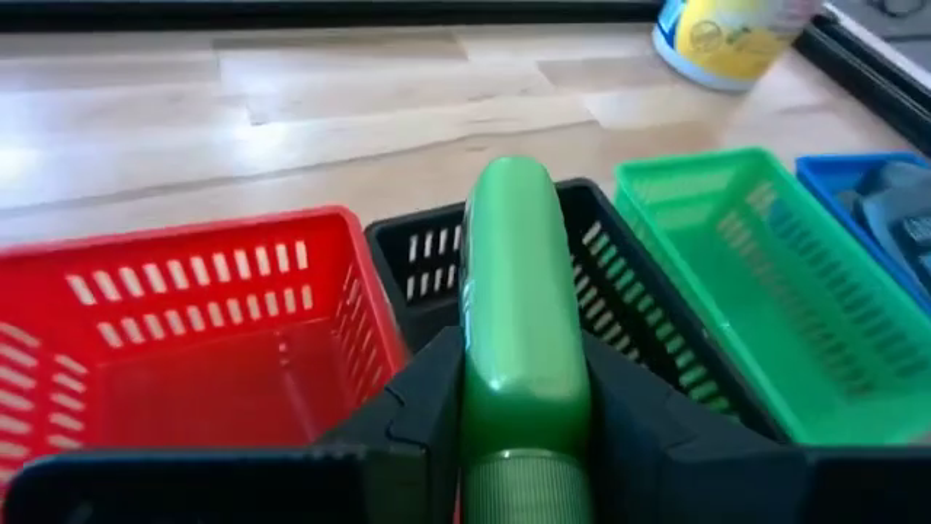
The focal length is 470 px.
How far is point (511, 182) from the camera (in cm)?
11.1
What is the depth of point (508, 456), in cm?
7.6
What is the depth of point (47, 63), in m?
0.276
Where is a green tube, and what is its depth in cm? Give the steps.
Position in the image: (518, 335)
Opposite edges: (464, 341), (582, 340)
Apparent size = √((582 − 464)² + (341 − 340)²) = 118 px
True size ≈ 2.1 cm
Distance from the camera = focal length × true size / apparent size = 470 × 2.1 / 118 = 8.4 cm
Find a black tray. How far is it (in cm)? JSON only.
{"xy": [639, 315], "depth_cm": 21.6}
